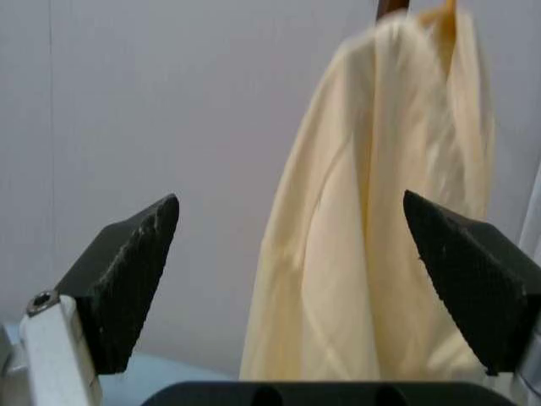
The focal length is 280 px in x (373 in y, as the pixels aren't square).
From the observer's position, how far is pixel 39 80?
606 millimetres

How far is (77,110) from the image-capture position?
2.016 feet

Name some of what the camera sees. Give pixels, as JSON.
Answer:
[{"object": "shirt", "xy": [372, 212]}]

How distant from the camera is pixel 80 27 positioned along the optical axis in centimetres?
58.8

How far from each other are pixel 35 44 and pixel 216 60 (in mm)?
400

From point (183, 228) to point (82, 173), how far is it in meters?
0.258

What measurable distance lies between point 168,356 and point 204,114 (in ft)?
1.518

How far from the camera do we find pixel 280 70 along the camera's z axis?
22.51 inches

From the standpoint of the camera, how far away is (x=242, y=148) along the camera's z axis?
599mm

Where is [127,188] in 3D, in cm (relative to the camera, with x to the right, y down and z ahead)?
(-32.6, -2.7, 63.6)

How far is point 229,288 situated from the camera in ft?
2.131

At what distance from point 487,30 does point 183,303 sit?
0.784 m

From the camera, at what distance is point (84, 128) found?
24.47 inches

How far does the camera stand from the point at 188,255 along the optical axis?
25.43 inches

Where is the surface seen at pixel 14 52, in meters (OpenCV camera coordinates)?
(-0.551, -0.247, 0.596)
